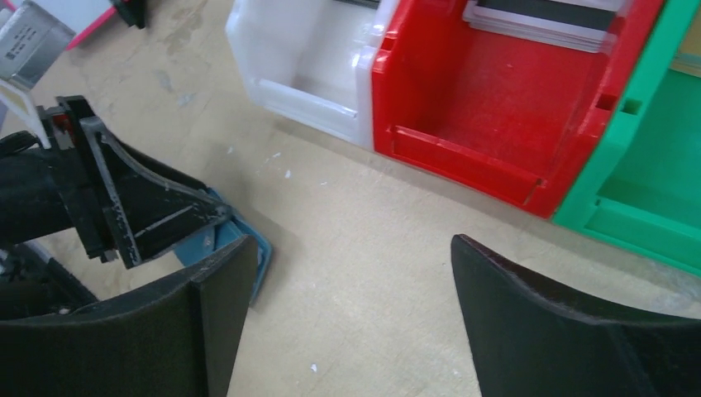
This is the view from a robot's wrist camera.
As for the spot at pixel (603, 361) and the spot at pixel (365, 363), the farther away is the spot at pixel (365, 363).
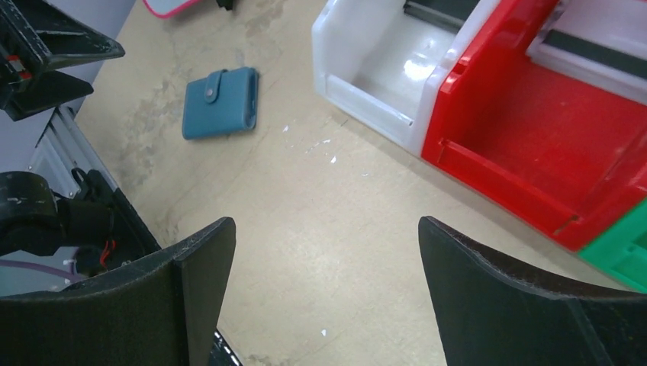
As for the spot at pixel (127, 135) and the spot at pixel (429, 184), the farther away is the spot at pixel (127, 135).
